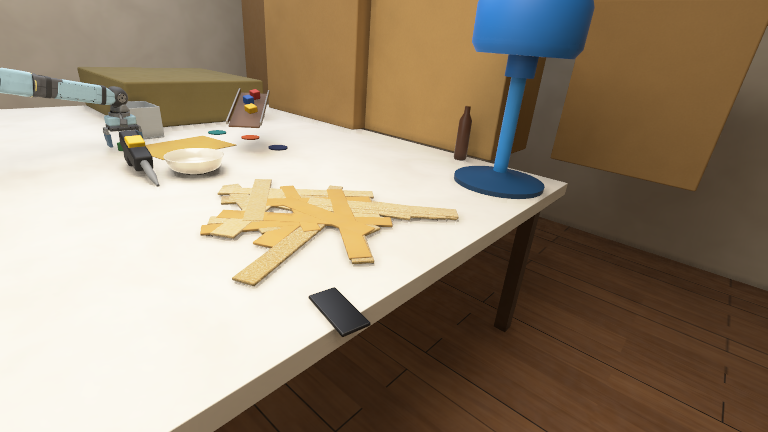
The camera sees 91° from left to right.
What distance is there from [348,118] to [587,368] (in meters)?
1.717

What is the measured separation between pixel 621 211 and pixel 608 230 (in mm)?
172

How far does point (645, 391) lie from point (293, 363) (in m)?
1.591

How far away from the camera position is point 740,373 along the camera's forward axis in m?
1.671

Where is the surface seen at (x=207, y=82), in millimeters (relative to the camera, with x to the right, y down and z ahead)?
(-930, -703, 2007)

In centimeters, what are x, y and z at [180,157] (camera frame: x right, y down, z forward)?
(-73.5, -21.1, 137.7)

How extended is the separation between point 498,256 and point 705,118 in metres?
1.291

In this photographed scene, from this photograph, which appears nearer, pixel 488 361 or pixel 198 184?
pixel 198 184

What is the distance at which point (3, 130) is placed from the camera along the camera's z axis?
1658 millimetres

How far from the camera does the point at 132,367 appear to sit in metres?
0.557

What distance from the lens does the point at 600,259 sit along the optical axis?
8.361 ft

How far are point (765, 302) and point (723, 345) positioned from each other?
0.702 metres

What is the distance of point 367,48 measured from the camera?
2.081 meters

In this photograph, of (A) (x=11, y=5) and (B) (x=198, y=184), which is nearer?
(B) (x=198, y=184)

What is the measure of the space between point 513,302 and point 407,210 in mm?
903

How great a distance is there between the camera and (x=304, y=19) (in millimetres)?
2220

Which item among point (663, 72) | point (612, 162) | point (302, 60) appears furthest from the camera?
point (302, 60)

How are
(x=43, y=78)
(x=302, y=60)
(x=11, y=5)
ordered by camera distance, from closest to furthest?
(x=43, y=78) < (x=302, y=60) < (x=11, y=5)

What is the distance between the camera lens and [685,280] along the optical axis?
237.6 cm

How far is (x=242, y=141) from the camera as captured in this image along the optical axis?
178.3 cm

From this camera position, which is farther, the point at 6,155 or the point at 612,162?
the point at 612,162

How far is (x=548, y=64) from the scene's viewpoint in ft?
9.230

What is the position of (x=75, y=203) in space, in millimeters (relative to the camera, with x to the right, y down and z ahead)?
(-846, -34, 1045)
